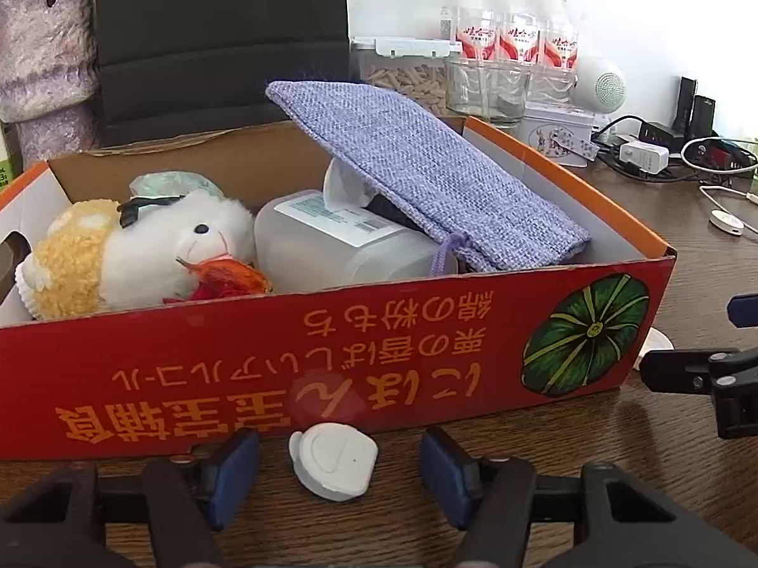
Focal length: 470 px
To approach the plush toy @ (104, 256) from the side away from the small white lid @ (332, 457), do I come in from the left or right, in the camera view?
left
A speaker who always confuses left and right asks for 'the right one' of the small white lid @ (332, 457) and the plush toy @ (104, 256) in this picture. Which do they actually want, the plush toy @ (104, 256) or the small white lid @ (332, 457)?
the plush toy
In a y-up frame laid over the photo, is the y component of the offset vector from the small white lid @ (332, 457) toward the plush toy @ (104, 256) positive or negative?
positive
